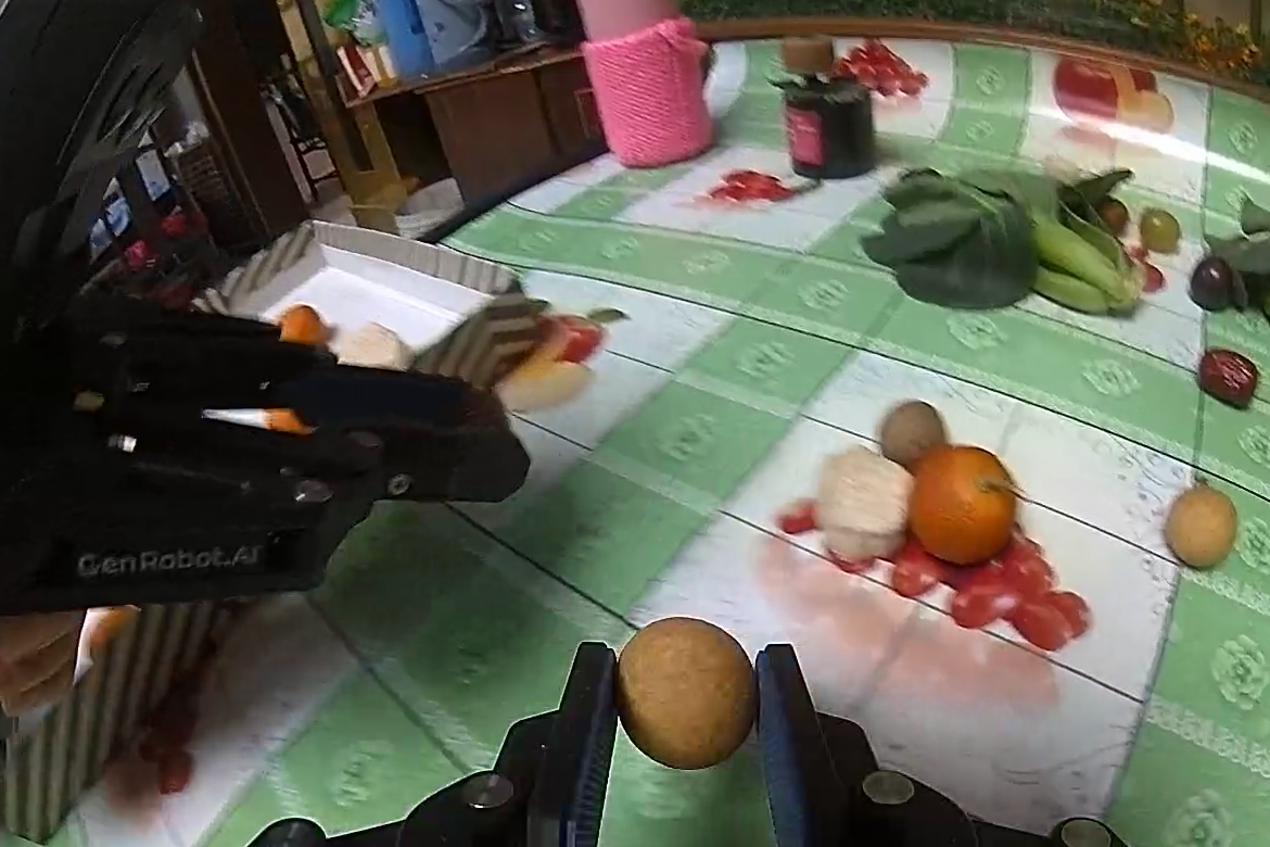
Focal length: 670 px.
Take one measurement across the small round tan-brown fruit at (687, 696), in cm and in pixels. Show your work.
True size ≈ 2.6 cm
Opposite edges: (687, 618), (687, 769)
Size in pixels = 769 - 618 = 151 px
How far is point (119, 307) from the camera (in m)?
0.13
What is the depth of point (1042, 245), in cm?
24.1
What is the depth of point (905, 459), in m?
0.19
